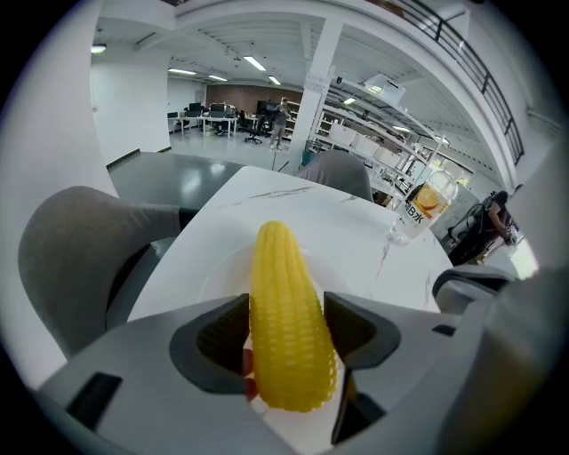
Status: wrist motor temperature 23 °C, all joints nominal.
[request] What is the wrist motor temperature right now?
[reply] The wrist motor temperature is 23 °C.
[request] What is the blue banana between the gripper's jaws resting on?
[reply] It's yellow corn, not a blue banana.
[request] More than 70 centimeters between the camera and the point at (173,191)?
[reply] Yep.
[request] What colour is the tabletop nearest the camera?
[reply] The tabletop is white with some grey veining.
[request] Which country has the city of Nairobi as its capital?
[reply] Nairobi is the capital of Kenya.
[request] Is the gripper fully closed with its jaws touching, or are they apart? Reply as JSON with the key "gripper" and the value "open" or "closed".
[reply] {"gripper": "open"}
